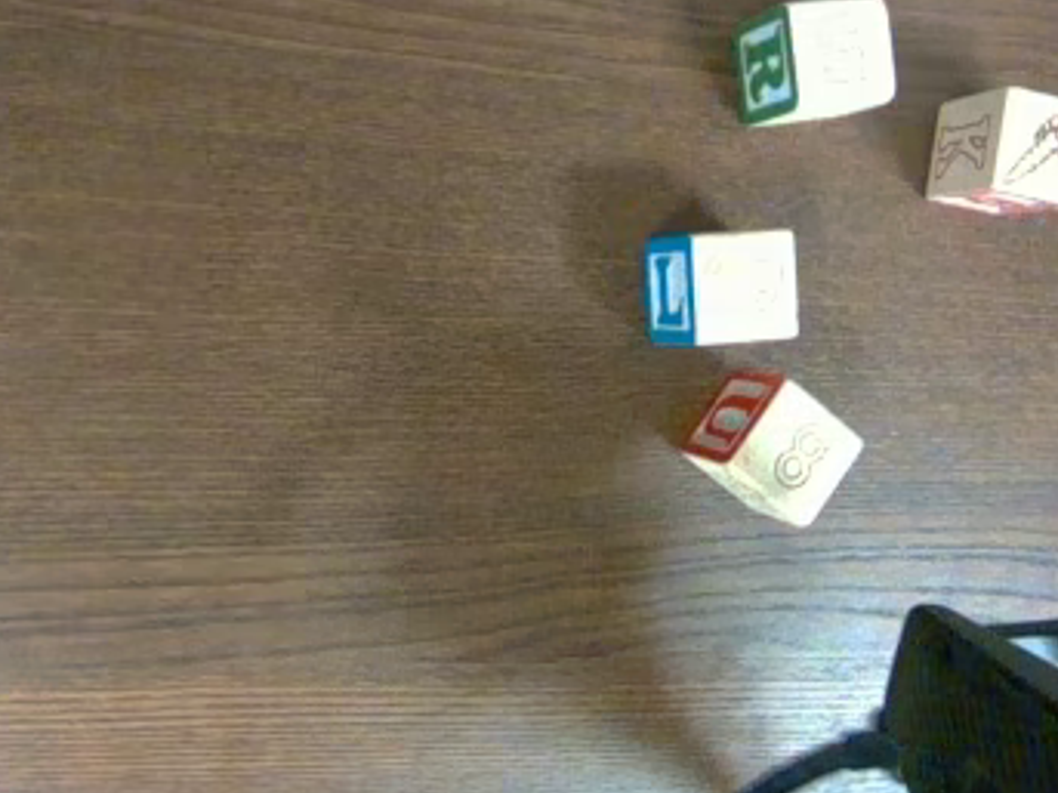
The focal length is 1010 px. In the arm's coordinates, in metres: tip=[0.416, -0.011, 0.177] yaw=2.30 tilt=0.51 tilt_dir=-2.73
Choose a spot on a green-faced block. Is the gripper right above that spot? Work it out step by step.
Green-faced block: at (763, 47)
Going straight down, the gripper lands at: (286, 449)
Offset right in the image ≈ 0.133 m
Offset up in the image ≈ 0.116 m
Image right, in the arm's axes = (cos(yaw), sin(yaw)) = (cos(2.30), sin(2.30)) = (-0.666, 0.746)
Image up, in the arm's axes = (-sin(yaw), cos(yaw)) = (-0.746, -0.666)
Move = offset right × image right + offset up × image up = 0.133 × (-0.666, 0.746) + 0.116 × (-0.746, -0.666) = (-0.175, 0.022) m
New position = tip + move = (0.416, -0.011) + (-0.175, 0.022) = (0.241, 0.011) m
Distance to move = √((-0.175)² + 0.022²) = 0.176 m
Lined up (within 0.02 m)? 0.176 ≥ 0.02, so no
